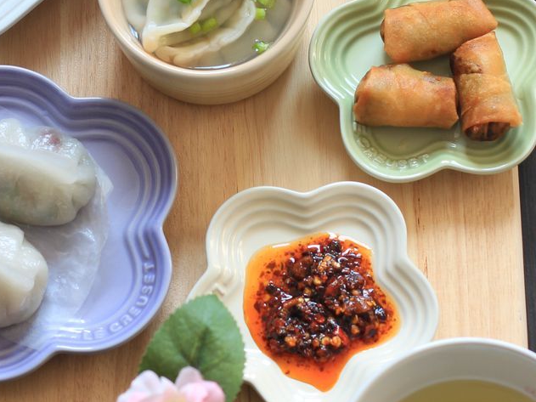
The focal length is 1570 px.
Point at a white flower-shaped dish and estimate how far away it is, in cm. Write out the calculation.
Position in the image: (296, 223)
Edge pixels: (270, 187), (364, 382)
Apparent size = sqrt((364 - 270)**2 + (382 - 187)**2) = 216 px
True size ~ 8.6 cm
Depth = focal length * true size / apparent size = 1570 * 8.6 / 216 = 62.5 cm
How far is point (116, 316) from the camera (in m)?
0.618
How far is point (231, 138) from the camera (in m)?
0.652
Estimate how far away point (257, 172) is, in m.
0.648
